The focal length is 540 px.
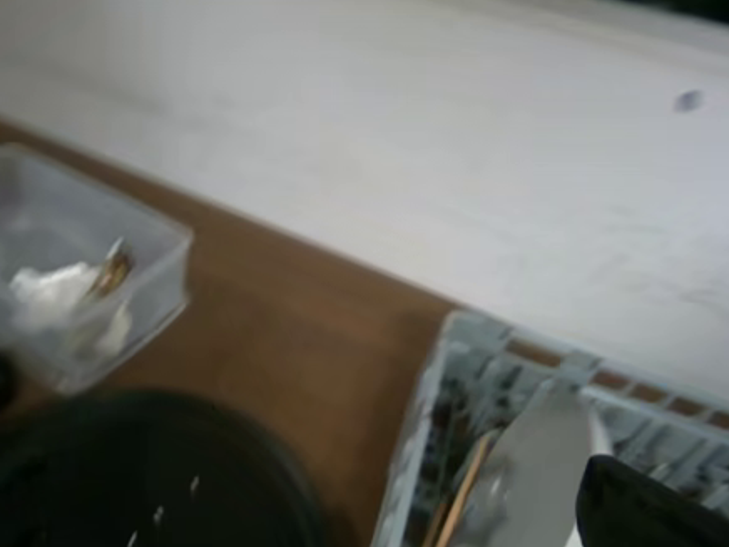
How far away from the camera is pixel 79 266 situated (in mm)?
623

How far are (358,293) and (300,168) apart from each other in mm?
194

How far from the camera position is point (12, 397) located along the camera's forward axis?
0.510 meters

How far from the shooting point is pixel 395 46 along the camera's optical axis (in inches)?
24.75

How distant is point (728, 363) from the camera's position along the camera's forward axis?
0.689 metres

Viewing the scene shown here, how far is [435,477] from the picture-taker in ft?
1.768

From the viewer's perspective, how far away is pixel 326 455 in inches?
21.50

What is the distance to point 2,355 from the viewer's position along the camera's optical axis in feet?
1.745

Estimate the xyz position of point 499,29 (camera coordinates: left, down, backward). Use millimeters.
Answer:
(-139, -255, -584)

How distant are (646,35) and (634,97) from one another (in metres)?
0.058

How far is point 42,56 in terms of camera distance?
0.820 metres

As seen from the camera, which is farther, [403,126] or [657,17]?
[403,126]

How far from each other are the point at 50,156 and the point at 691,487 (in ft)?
3.272

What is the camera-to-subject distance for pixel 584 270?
0.693m

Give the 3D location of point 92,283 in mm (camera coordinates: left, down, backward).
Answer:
(323, 12, -617)

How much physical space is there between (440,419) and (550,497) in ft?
0.714

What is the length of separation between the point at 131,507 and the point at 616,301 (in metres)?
0.594

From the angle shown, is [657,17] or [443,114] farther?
[443,114]

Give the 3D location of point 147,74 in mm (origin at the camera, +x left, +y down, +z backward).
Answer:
(317, -291, -768)

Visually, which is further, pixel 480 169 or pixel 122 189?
pixel 122 189

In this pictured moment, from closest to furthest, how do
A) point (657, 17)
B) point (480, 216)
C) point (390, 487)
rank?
point (390, 487) < point (657, 17) < point (480, 216)

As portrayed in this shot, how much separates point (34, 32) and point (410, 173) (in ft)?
2.066

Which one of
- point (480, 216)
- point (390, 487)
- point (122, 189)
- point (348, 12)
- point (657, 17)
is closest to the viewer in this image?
point (390, 487)
